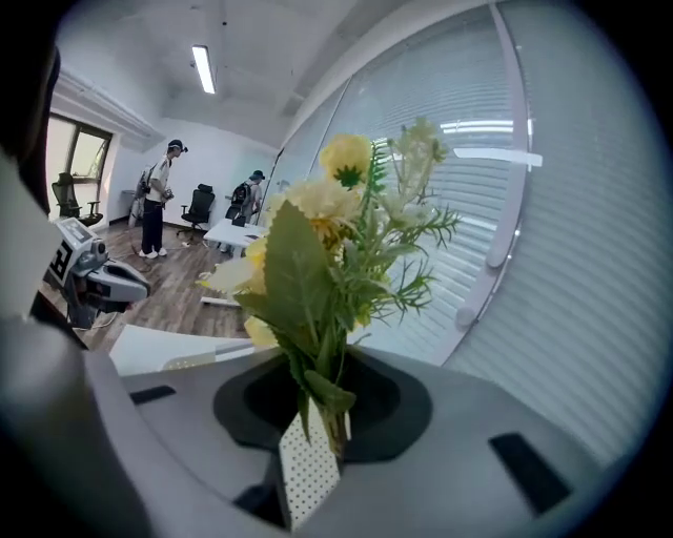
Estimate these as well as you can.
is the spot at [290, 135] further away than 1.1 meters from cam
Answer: Yes.
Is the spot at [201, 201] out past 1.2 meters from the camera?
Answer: Yes.
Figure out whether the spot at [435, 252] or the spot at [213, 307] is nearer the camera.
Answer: The spot at [435, 252].
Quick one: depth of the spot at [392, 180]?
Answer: Roughly 0.432 meters.
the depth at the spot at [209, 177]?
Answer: Roughly 2.236 meters.
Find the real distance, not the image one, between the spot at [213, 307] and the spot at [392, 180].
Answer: Roughly 1.577 meters.
